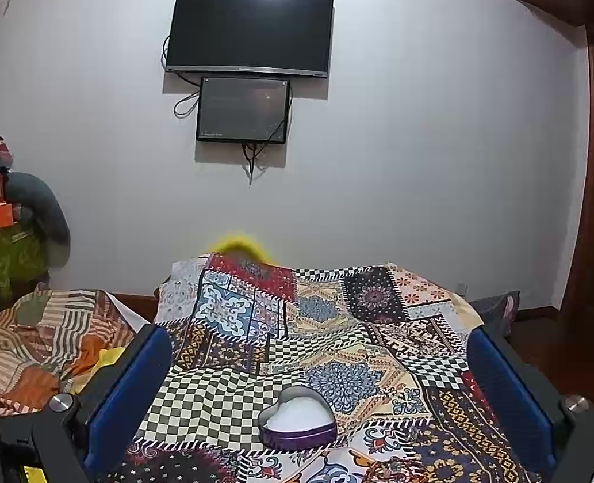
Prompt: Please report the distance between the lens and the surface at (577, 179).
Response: 1.73 metres

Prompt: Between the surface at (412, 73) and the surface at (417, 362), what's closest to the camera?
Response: the surface at (417, 362)

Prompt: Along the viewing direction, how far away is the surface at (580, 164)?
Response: 1.70 metres

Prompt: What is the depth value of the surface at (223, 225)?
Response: 1.63 metres

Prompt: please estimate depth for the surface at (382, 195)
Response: 1.66 metres

